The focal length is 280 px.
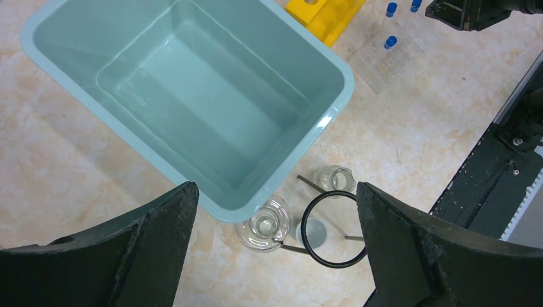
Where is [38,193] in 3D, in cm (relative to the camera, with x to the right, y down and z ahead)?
(-32.6, 5.5, 37.5)

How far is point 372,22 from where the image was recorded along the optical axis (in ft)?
1.573

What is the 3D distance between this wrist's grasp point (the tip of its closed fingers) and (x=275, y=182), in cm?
12.4

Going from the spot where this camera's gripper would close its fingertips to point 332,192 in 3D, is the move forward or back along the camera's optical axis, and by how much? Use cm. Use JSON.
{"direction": "forward", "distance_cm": 15.3}

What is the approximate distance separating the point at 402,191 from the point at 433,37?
28.5 cm

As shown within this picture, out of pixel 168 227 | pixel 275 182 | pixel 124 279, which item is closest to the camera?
pixel 124 279

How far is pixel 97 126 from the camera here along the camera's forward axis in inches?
15.64

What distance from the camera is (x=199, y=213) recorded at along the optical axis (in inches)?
15.70

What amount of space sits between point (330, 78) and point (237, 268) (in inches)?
11.33

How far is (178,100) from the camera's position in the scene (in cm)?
41.4

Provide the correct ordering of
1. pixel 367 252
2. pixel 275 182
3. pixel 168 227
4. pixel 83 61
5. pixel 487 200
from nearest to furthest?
pixel 168 227 → pixel 367 252 → pixel 275 182 → pixel 83 61 → pixel 487 200

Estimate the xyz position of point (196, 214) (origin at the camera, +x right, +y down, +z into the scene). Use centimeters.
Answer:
(-11.4, 8.8, 39.8)

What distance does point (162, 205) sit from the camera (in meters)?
0.106

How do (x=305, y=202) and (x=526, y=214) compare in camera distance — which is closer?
(x=305, y=202)

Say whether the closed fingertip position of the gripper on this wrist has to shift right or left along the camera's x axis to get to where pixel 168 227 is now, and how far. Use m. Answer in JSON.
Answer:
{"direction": "left", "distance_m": 0.043}

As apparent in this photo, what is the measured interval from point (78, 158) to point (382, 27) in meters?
0.528

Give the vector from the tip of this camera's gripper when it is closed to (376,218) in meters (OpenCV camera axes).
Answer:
(0.043, 0.009, -0.029)

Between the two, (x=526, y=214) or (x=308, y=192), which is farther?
(x=526, y=214)

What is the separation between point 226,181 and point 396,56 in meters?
0.356

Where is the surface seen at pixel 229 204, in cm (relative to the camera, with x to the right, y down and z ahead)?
(-4.9, 5.4, 29.0)

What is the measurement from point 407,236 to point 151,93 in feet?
1.343

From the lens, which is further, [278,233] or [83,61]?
[278,233]

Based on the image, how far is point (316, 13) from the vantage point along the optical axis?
1.204ft

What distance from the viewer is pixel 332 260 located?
414mm

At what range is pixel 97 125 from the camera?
1.305ft

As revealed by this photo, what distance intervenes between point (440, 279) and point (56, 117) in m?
0.488

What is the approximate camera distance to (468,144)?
1.540 feet
